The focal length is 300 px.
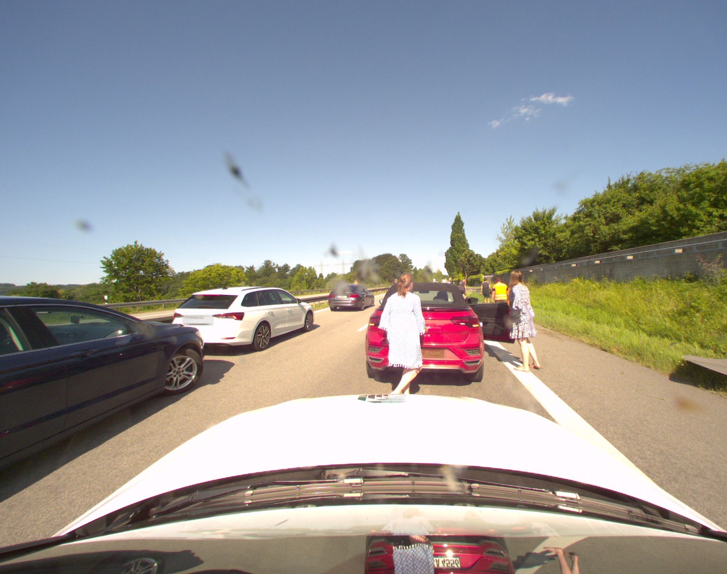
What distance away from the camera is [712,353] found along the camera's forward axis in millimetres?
6057

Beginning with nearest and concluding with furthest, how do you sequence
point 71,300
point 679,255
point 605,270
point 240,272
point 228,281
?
point 71,300 → point 679,255 → point 605,270 → point 228,281 → point 240,272

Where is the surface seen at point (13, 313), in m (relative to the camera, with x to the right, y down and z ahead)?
(-2.86, 0.22, 2.61)

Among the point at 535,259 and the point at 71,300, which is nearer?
the point at 71,300

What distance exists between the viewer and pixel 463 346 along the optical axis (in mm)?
4005

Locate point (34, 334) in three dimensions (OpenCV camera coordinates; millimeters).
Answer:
(-2786, 399, 2696)

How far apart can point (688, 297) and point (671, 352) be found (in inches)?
191

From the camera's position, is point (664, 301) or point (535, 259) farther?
point (535, 259)

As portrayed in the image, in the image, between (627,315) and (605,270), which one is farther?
(605,270)

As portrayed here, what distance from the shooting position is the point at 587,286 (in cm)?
1408

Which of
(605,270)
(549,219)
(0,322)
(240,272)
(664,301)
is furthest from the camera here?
(240,272)

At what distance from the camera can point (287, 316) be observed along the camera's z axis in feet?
26.8

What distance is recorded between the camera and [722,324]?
6.61m

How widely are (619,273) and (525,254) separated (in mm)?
14309

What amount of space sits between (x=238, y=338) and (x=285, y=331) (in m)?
1.92

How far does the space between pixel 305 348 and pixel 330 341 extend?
89 cm

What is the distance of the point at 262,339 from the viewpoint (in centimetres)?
715

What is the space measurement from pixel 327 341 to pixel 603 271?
49.6ft

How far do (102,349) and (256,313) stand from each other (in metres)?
3.70

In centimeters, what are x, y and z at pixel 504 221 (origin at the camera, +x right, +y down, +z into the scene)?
(1826, -830, 3765)

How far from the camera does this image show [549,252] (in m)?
25.8

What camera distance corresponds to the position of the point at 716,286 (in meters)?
7.86

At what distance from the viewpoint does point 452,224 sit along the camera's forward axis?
6009cm
